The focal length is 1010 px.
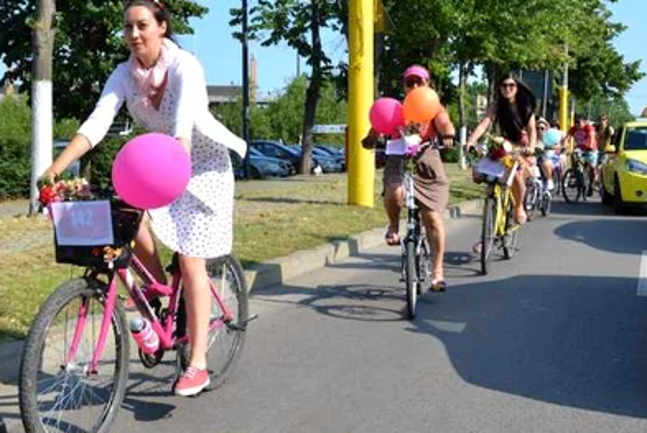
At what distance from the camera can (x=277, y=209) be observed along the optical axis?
1503cm

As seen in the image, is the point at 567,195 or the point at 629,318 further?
the point at 567,195

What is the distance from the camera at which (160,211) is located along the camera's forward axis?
15.7 feet

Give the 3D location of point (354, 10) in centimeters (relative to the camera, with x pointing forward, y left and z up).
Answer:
(1574, -47, 317)

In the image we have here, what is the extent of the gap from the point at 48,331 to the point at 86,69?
18.9 m

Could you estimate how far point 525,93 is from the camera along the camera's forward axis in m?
10.8

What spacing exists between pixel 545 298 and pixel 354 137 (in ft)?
26.4

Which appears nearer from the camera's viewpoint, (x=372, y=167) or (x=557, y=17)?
(x=372, y=167)

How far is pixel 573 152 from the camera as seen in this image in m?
21.7

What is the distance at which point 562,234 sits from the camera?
549 inches

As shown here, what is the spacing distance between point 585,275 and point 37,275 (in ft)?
16.8

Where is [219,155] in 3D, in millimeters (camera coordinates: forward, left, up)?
(4962, 511, 300)

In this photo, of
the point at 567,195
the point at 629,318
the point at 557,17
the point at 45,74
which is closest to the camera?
the point at 629,318

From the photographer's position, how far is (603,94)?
8178 cm

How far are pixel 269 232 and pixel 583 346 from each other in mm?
5611

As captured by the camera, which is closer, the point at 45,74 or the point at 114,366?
the point at 114,366

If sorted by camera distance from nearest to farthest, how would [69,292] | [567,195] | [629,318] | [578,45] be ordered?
[69,292]
[629,318]
[567,195]
[578,45]

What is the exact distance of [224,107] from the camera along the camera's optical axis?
56.8 m

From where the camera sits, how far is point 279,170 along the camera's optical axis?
4062 cm

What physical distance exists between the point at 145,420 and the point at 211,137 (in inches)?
55.4

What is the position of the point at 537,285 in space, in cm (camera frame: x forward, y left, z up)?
(918, -189, -61)

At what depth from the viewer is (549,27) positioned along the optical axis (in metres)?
29.6

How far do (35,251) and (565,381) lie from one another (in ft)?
18.2
